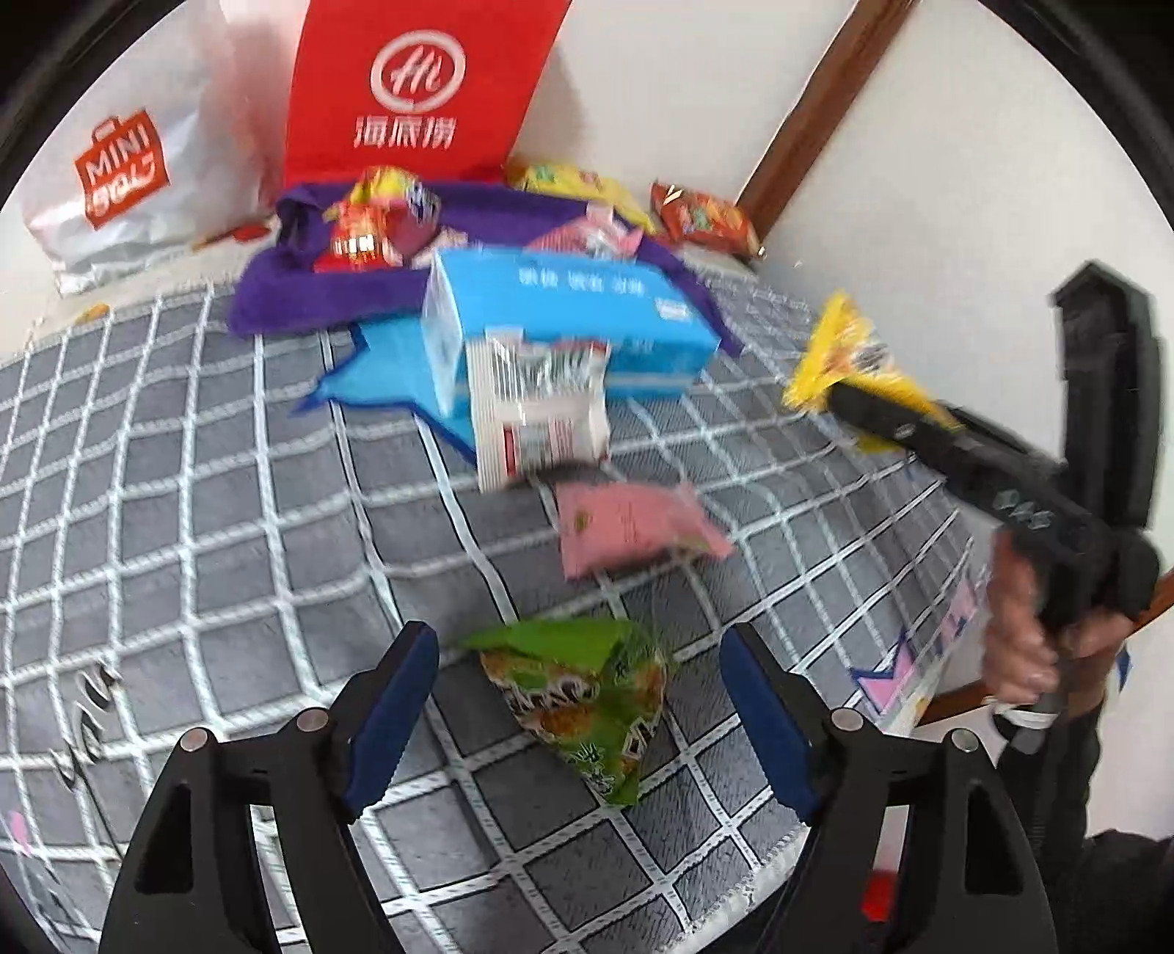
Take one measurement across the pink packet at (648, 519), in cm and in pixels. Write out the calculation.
Physical size ≈ 6.8 cm
Opposite edges: (560, 532), (704, 512)
Size in the image = sqrt((704 - 560)^2 + (532 - 512)^2) = 145 px
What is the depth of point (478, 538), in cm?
18.6
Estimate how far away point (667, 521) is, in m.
0.187
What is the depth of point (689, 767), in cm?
15.6
